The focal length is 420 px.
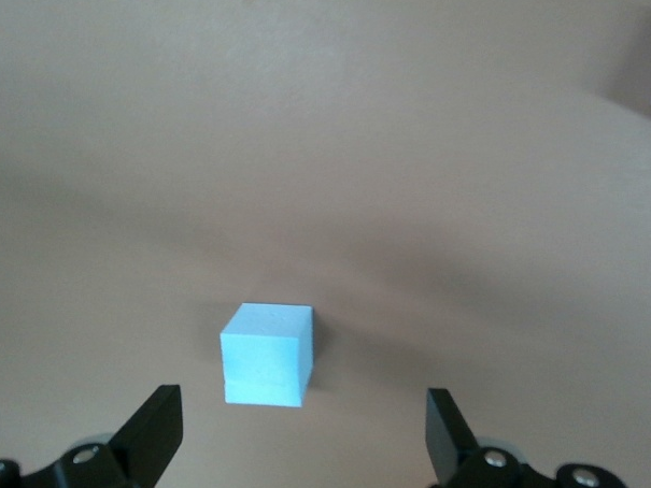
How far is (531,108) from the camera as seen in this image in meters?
0.302

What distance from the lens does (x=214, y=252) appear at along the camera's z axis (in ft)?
1.165

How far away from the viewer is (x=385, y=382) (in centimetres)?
36.9

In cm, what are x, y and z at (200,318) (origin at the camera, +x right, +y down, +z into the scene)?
(-11.1, 6.6, 37.2)

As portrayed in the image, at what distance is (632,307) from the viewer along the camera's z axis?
329 millimetres

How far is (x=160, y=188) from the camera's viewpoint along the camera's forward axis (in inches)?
13.61

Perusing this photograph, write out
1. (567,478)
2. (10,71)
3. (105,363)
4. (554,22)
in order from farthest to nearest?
1. (105,363)
2. (10,71)
3. (554,22)
4. (567,478)

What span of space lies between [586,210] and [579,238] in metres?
0.022

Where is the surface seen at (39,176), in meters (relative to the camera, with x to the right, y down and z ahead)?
(-0.240, -0.056, 0.352)

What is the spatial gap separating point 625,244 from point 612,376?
116 millimetres

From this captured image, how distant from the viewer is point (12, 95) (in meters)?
0.337

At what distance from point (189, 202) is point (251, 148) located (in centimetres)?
6.9

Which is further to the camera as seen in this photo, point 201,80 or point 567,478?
point 201,80

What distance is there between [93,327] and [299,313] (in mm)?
196

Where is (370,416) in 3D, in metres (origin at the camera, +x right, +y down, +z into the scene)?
(0.041, 0.158, 0.379)

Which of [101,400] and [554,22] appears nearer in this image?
[554,22]

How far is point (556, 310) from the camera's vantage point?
336mm

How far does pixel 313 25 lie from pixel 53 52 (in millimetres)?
204

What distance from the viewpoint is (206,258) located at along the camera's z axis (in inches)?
14.07

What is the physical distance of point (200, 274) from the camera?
0.361 meters

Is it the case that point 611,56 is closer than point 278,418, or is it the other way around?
point 611,56

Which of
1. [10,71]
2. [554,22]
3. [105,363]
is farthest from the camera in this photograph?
[105,363]

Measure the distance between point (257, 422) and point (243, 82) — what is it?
30.2 cm
